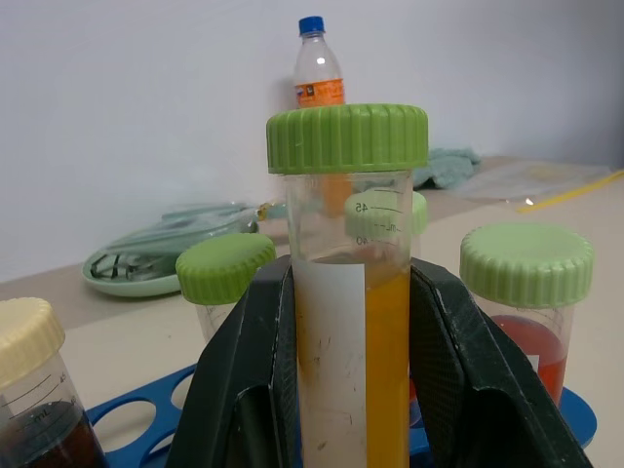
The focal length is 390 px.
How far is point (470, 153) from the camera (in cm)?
71.2
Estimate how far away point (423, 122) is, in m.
0.078
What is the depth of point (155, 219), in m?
0.519
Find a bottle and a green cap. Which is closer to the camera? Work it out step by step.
Bottle: at (319, 87), depth ≈ 48.5 cm
Green cap: at (525, 265), depth ≈ 10.0 cm
Comparison: 10.0 < 48.5
Closer: green cap
